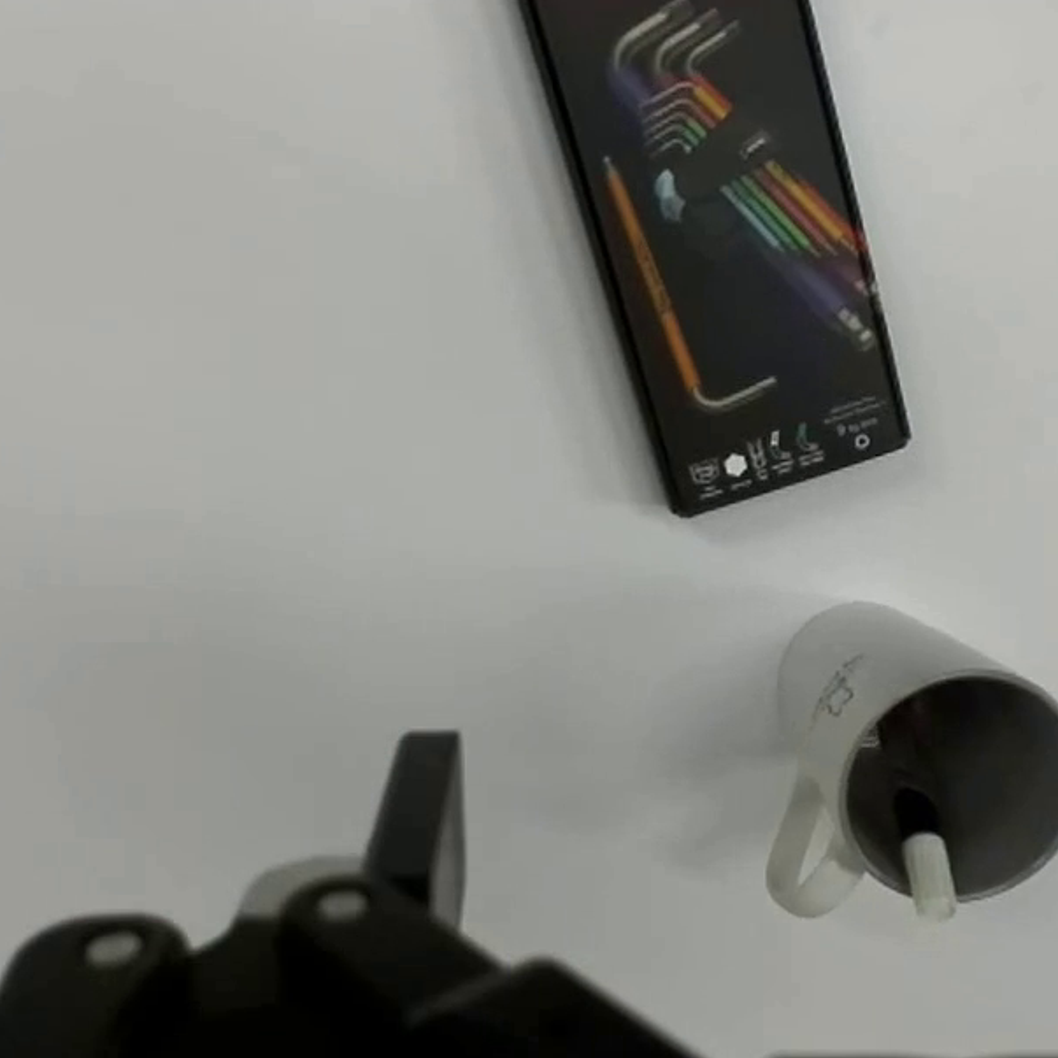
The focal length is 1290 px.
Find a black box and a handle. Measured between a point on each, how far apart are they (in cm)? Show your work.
Black box: pixel (686, 90), depth ~ 45.7 cm
Handle: pixel (804, 893), depth ~ 46.4 cm
Offset across the image ~ 29.0 cm
Depth offset = 46.4 - 45.7 = 0.7 cm
Total distance = sqrt(offset across the image**2 + depth offset**2) = sqrt(29.0**2 + 0.7**2) = 29.0 cm
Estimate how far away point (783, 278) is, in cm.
47.5
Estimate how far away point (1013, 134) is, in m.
0.499
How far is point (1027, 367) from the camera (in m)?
0.523
